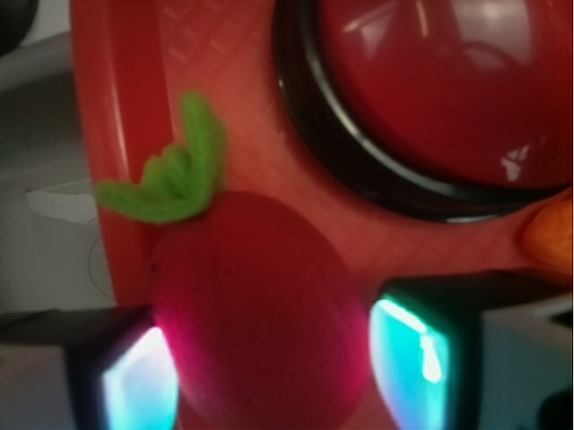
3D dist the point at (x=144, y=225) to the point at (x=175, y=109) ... 33 millimeters
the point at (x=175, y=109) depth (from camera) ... 76 millimeters
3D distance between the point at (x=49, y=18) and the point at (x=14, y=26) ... 13 millimeters
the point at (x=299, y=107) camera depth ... 64 millimeters
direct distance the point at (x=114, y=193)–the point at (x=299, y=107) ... 43 millimeters
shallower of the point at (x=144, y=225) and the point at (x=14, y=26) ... the point at (x=144, y=225)
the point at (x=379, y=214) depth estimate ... 77 millimeters
